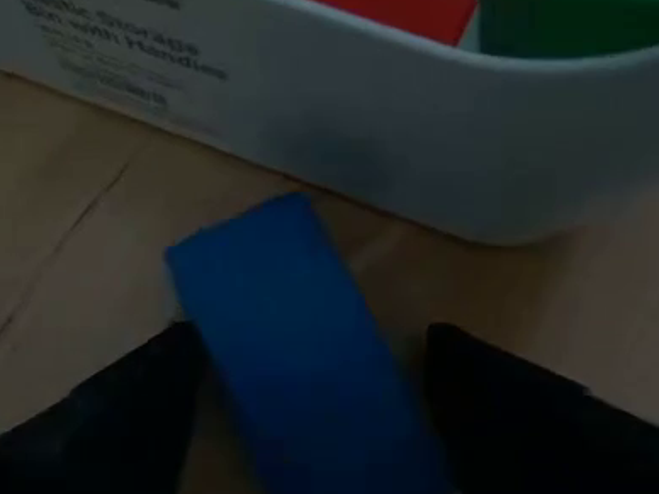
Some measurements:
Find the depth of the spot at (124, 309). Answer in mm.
106 mm
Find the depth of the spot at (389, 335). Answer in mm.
113 mm
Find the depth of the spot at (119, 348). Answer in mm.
103 mm
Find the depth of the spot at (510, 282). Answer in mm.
119 mm
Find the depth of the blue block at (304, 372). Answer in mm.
91 mm
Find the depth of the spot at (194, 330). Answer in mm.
101 mm
